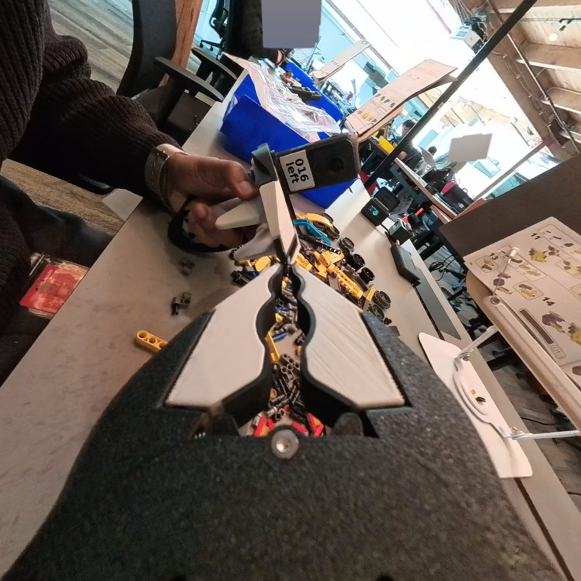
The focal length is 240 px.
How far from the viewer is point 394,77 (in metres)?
4.831

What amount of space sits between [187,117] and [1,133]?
102.9 cm

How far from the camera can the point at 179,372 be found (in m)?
0.072

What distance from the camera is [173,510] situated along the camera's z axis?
1.69 inches

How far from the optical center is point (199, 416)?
0.200ft

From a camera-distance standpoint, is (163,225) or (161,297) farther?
(163,225)

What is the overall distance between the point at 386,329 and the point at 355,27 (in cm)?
688.3

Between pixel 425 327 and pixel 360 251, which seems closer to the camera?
pixel 425 327

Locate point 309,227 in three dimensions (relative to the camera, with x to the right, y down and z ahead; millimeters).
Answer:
(34, -112, 434)

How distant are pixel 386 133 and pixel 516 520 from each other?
494.8 centimetres

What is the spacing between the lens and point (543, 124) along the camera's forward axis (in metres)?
4.995

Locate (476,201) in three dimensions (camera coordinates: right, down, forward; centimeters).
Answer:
(153.3, -72.9, 200.6)

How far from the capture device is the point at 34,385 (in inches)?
5.65

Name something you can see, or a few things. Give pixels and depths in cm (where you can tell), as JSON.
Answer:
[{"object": "instruction booklet", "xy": [534, 283], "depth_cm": 33.4}, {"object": "white stand", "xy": [471, 408]}]

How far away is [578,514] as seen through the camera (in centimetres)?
39.5

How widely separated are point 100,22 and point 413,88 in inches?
127.01

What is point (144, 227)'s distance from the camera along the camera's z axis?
259 mm

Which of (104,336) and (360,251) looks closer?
(104,336)
